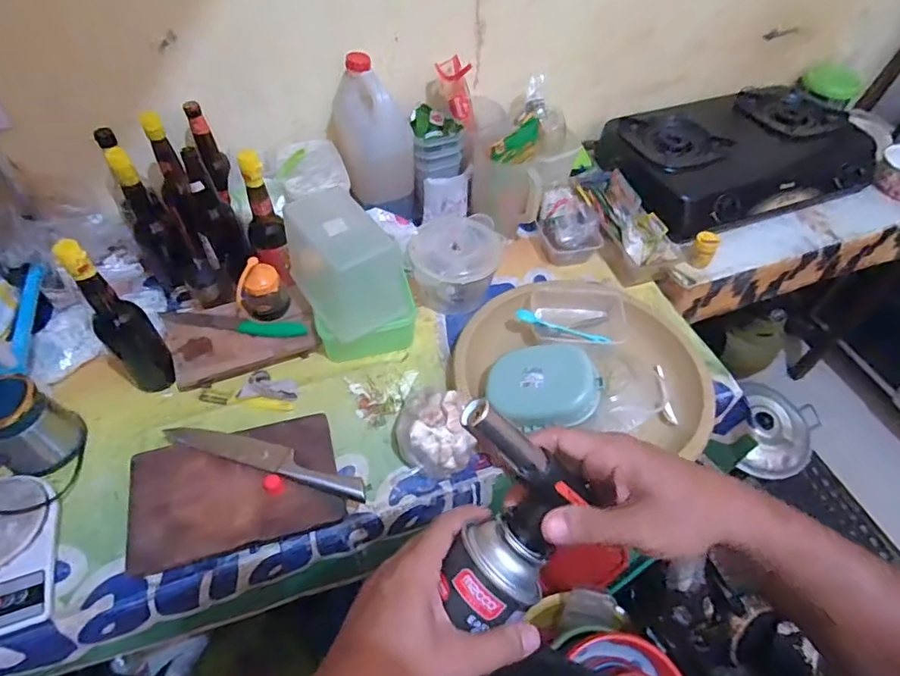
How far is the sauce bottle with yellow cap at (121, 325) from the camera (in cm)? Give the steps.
Edges: (57, 242), (170, 387)
Real size ~ 27.6 cm
Size in the image = sqrt((170 - 57)**2 + (387 - 242)**2) = 184 px
Focal length ~ 520 px
Depth = focal length * real size / size in the image = 520 * 27.6 / 184 = 78.0 cm
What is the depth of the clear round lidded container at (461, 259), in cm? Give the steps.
Edges: (455, 216), (455, 314)
Real size ~ 18.9 cm
Size in the image = 314 - 216 = 98 px
Depth = focal length * real size / size in the image = 520 * 18.9 / 98 = 100.3 cm
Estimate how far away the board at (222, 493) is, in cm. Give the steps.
Edges: (127, 517), (336, 470)
Real size ~ 30.5 cm
Size in the image = sqrt((336 - 127)**2 + (517 - 470)**2) = 214 px
Depth = focal length * real size / size in the image = 520 * 30.5 / 214 = 74.1 cm
